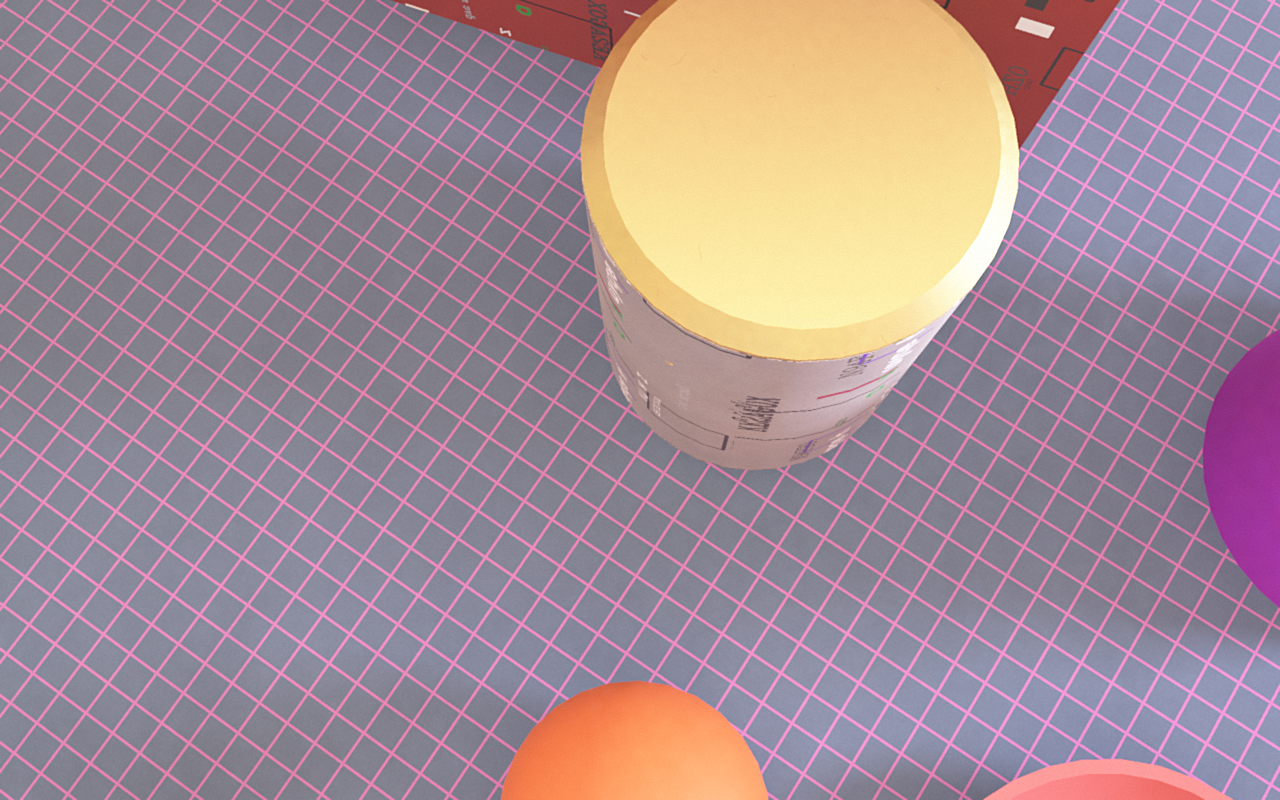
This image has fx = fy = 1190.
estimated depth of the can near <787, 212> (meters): 0.195
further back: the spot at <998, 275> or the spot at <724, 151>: spot at <998, 275>
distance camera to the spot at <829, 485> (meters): 0.295
